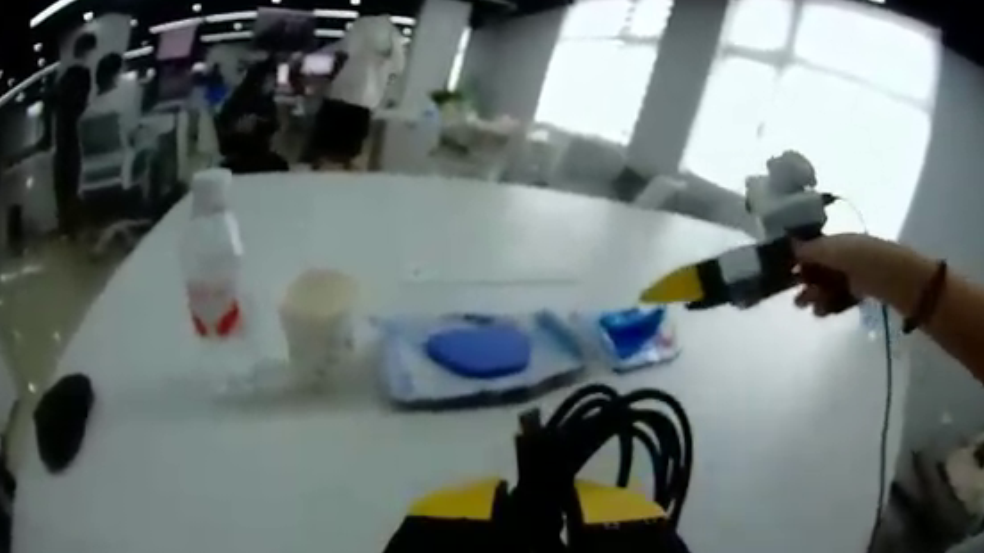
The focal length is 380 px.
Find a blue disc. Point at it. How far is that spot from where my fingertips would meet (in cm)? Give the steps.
Where the fingertips would meet: at (525, 466), depth ~ 12.4 cm
Blue disc: at (494, 348), depth ~ 37.0 cm
Ahead = object depth - fingertip depth = 37.0 - 12.4 = 24.6 cm
Right of the fingertips ~ -3.5 cm
Down from the fingertips ~ -2.2 cm
Total distance = sqrt(ahead**2 + right**2 + down**2) = sqrt(24.6**2 + (-3.5)**2 + (-2.2)**2) = 24.9 cm
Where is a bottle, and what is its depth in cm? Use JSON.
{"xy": [214, 245], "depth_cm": 17.9}
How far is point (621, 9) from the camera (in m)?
2.800
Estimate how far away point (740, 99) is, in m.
2.074
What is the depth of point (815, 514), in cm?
27.1
